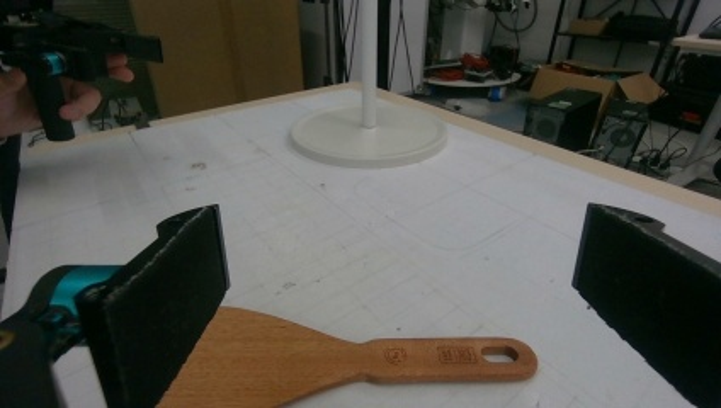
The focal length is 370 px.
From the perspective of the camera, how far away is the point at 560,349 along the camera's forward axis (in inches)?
8.23

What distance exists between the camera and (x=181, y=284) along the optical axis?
72mm

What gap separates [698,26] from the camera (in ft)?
7.92

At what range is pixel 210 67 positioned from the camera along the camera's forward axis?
5.819ft

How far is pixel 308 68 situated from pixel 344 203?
2.23 m

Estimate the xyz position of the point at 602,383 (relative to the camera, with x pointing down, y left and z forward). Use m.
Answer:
(0.094, -0.126, 0.191)

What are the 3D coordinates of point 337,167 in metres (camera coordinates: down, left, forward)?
(-0.040, 0.025, 0.417)

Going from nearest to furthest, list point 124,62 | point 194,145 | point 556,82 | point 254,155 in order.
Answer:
point 124,62 < point 254,155 < point 194,145 < point 556,82

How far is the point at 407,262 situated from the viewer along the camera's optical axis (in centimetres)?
27.6

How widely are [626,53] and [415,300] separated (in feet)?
10.80

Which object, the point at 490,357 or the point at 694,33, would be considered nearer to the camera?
the point at 490,357

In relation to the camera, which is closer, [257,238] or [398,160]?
[257,238]

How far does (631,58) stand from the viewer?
2.66 metres

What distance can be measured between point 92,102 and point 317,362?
1.178 feet

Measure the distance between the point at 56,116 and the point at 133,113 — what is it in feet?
6.43

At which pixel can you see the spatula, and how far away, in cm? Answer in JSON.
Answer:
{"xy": [340, 357], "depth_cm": 20.1}

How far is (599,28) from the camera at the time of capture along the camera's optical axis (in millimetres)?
2556

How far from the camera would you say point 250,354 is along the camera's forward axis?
0.20 meters
